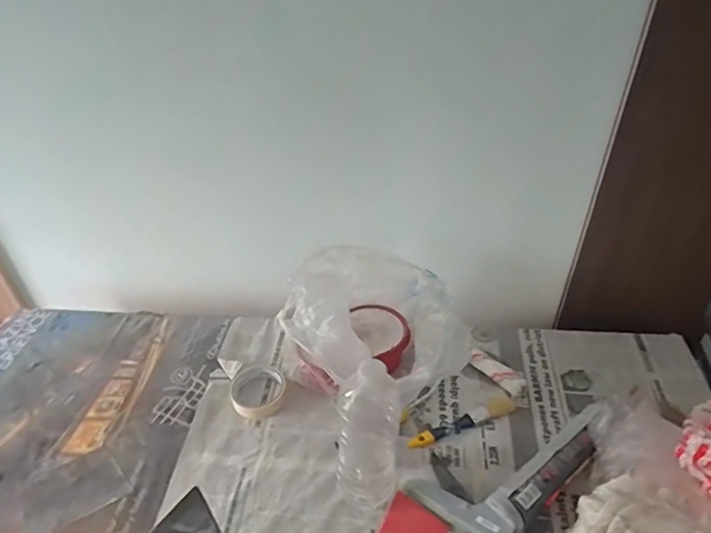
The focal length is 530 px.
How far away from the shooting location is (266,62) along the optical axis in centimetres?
90.2

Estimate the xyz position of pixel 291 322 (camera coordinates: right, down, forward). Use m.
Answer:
(-0.099, 0.086, 0.806)

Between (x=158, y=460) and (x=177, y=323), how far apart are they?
11.47 inches

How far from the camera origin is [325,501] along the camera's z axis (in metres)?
0.72

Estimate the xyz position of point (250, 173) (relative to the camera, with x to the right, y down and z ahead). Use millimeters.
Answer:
(-220, -196, 1104)

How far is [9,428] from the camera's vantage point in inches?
32.43

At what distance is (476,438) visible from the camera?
2.570 feet

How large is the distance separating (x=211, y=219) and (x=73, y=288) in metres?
0.34

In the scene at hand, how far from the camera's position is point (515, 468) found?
2.452 ft

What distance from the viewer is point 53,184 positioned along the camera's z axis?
3.485 feet

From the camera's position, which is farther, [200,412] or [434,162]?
[434,162]

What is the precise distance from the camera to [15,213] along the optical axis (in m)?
1.07

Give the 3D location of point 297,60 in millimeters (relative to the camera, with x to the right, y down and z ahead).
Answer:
(-96, -344, 875)

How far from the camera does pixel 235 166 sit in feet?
3.58

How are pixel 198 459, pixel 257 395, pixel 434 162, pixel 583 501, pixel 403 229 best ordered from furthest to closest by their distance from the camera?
pixel 403 229 → pixel 434 162 → pixel 257 395 → pixel 198 459 → pixel 583 501

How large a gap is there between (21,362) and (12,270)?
275 mm

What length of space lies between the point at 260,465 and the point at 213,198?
58.9 centimetres

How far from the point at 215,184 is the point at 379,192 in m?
0.37

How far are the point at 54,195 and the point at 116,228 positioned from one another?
0.13 m

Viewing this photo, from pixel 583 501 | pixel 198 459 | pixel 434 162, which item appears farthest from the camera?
pixel 434 162

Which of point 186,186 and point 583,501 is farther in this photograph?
point 186,186

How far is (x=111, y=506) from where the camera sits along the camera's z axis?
724 millimetres

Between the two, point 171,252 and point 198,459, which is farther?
point 171,252
